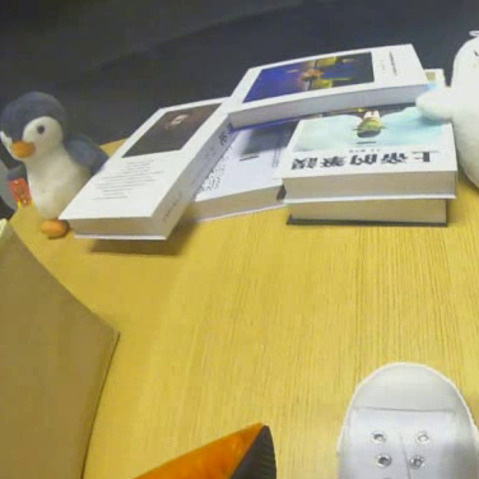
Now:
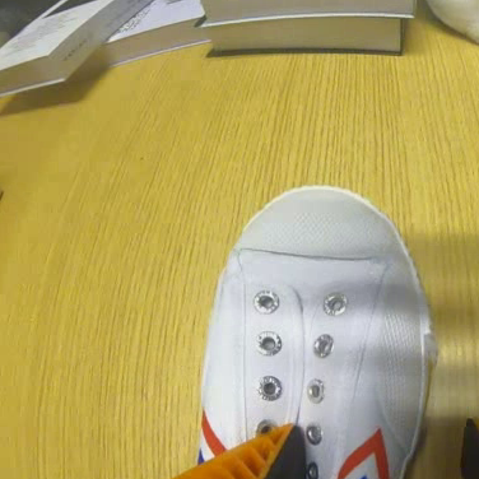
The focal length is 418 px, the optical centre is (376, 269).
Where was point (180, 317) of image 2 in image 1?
[303, 447]
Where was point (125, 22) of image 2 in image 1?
[205, 178]
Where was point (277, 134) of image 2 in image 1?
[360, 305]
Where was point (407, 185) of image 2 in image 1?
[460, 346]
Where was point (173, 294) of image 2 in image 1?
[296, 430]
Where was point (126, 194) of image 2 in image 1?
[244, 350]
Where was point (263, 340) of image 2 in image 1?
[378, 461]
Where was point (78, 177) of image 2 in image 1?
[194, 330]
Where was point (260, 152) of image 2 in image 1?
[349, 321]
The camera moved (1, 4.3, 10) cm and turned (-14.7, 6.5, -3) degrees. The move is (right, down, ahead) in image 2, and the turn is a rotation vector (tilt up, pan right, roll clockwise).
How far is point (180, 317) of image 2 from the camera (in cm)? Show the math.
Same point in image 1: (303, 447)
Lens distortion: too large to triangulate
Estimated depth ~ 20.6 cm
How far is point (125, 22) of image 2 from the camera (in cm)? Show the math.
Same point in image 1: (205, 178)
Lens distortion: too large to triangulate
Estimated depth ~ 30.0 cm
